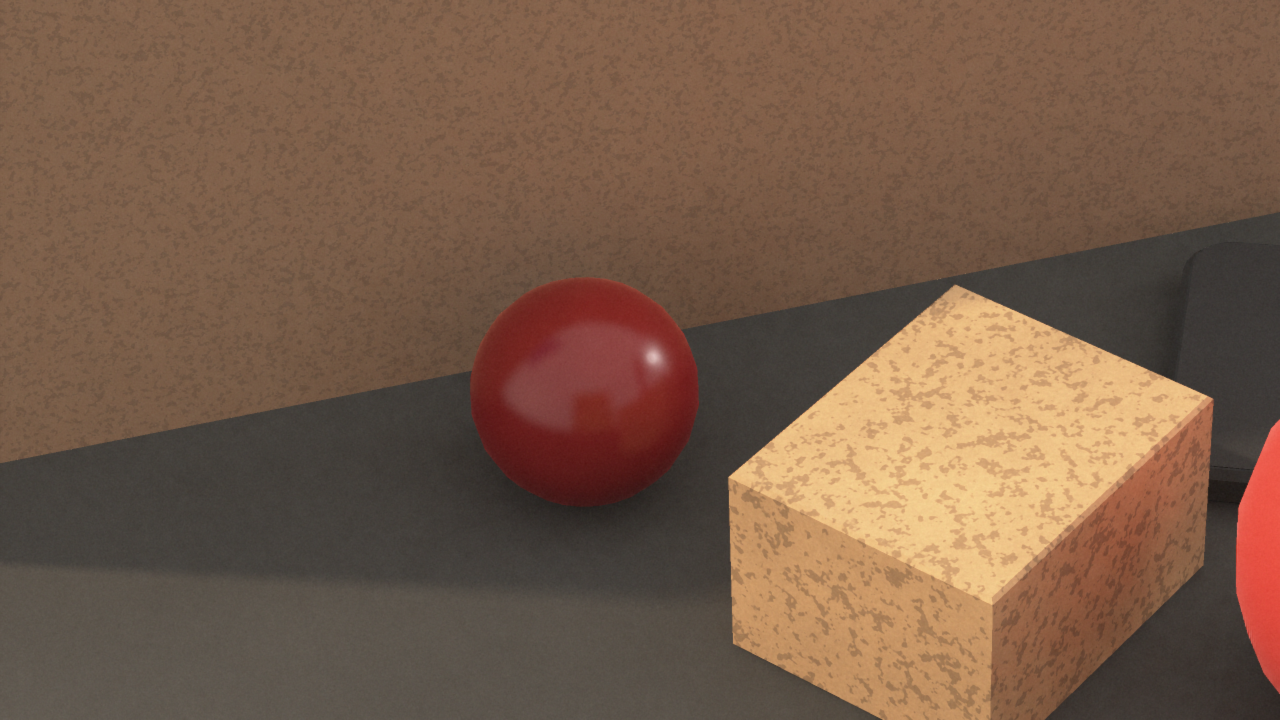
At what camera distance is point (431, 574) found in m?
0.813

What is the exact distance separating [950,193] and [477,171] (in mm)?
98

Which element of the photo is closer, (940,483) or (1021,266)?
(940,483)

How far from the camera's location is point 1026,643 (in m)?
0.758

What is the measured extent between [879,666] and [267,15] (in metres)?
0.162

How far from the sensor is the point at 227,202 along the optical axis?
0.820 m

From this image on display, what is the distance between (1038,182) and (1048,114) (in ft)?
0.053

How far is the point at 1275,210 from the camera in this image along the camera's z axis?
35.06 inches

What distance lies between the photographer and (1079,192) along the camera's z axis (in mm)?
874

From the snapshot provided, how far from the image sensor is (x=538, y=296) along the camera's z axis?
81.1 centimetres

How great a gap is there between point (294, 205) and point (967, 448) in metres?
0.140

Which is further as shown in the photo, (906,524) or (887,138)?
(887,138)

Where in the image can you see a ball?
[584, 391]

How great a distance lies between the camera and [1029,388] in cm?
78.5

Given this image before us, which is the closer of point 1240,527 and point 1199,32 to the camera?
point 1240,527

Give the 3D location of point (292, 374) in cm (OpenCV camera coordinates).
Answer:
(-6.7, 0.3, 84.9)

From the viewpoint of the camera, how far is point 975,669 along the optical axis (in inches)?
29.66

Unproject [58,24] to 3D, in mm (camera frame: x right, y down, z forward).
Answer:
(-104, -60, 786)
